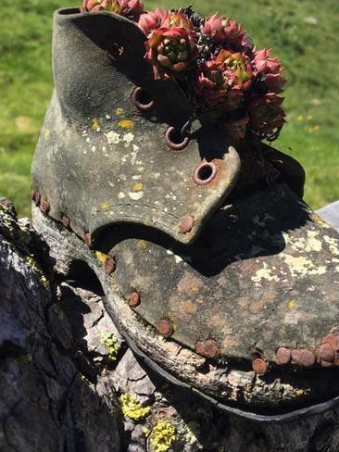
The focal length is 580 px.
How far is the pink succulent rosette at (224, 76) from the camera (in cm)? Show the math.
Endpoints: (227, 50), (227, 110)
Actual span ≈ 3.6 cm
Apparent span = 110 - 50 = 60 px
Depth = focal length * actual span / apparent span = 580 * 3.6 / 60 = 34.8 cm
